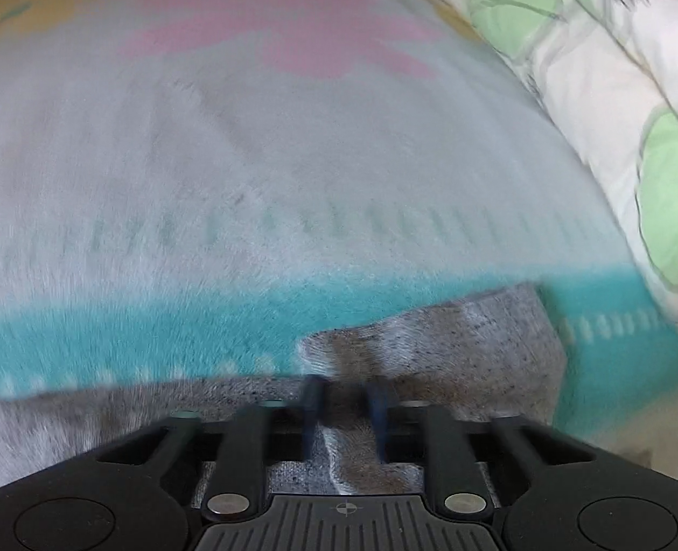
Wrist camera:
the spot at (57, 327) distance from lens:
143 mm
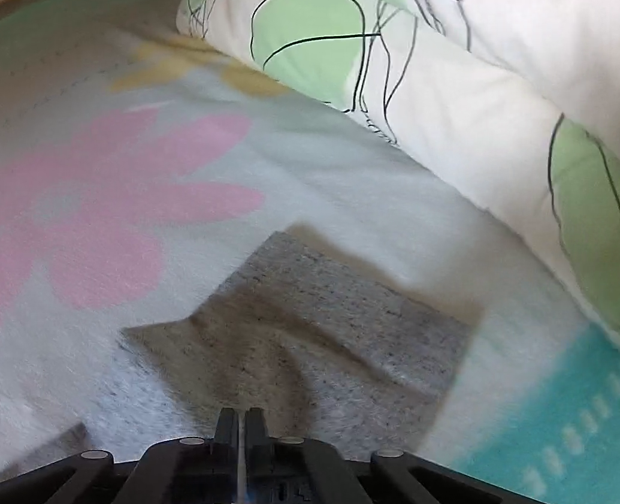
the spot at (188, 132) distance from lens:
340 mm
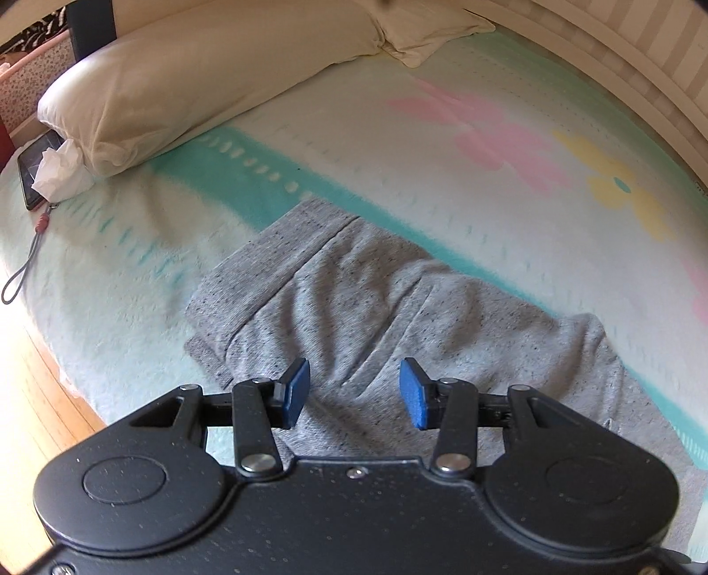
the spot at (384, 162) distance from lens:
292 mm
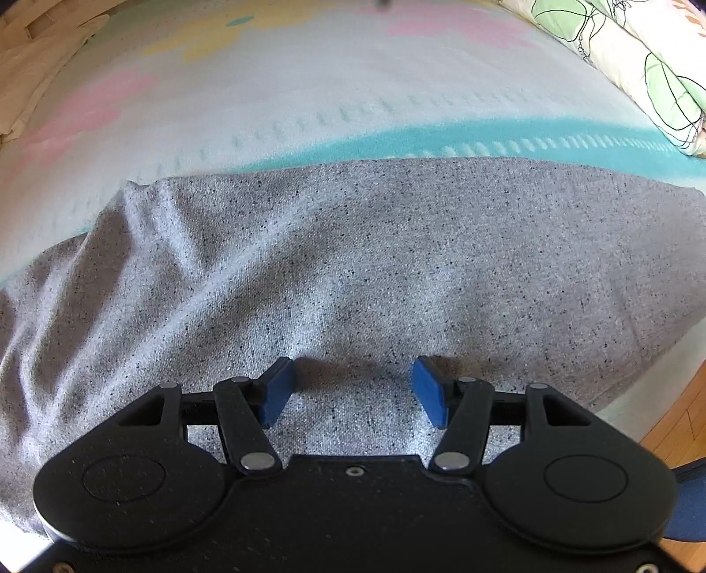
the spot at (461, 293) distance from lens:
174 mm
